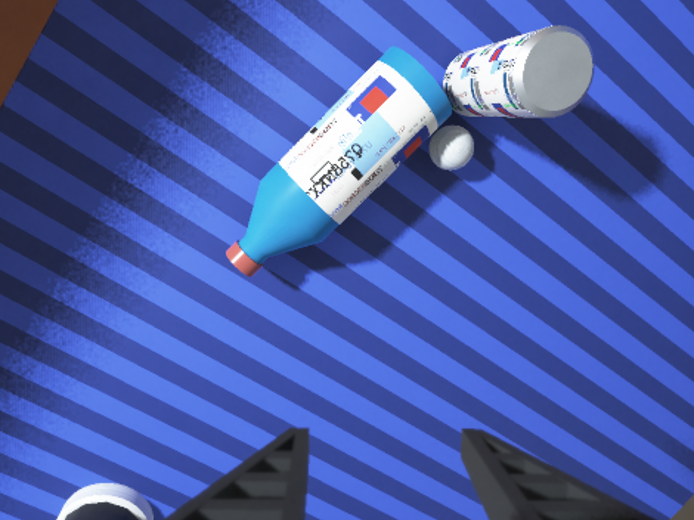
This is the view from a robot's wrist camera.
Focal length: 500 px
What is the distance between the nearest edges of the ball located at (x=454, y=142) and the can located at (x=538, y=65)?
about 1.1 cm
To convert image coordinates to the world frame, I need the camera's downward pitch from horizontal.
about 71 degrees
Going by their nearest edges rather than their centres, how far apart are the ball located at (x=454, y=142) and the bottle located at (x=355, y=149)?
about 1.0 cm
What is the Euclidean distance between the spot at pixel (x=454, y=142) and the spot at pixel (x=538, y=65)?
about 11.1 cm
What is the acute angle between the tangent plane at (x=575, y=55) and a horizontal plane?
about 0 degrees
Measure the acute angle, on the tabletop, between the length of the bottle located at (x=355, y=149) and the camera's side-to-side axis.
about 44 degrees
